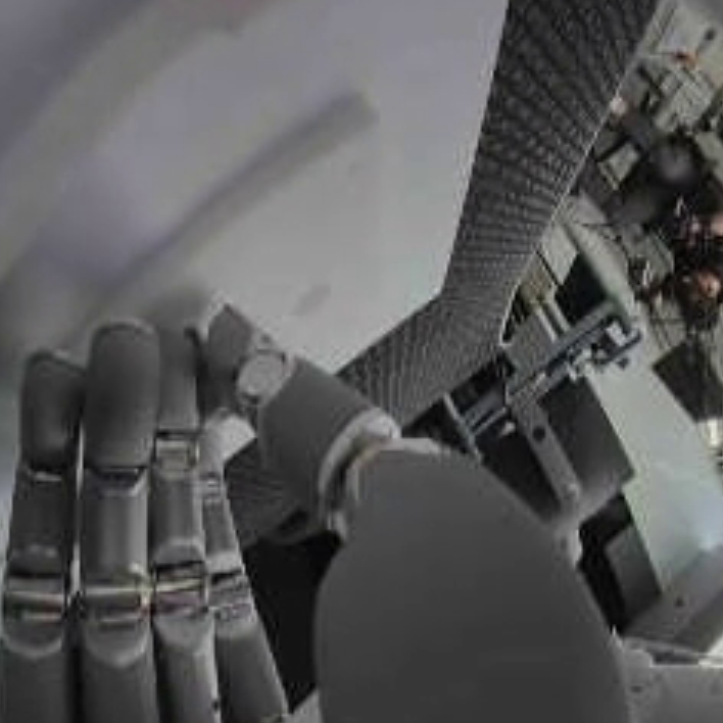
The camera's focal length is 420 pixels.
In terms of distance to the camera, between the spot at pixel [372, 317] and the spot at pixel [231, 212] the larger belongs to the spot at pixel [372, 317].
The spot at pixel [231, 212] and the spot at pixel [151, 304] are 0.030 m apart.
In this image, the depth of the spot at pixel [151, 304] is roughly 0.106 m.
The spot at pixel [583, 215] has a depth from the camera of 2.652 m.
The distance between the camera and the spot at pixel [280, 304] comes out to 0.152 m.
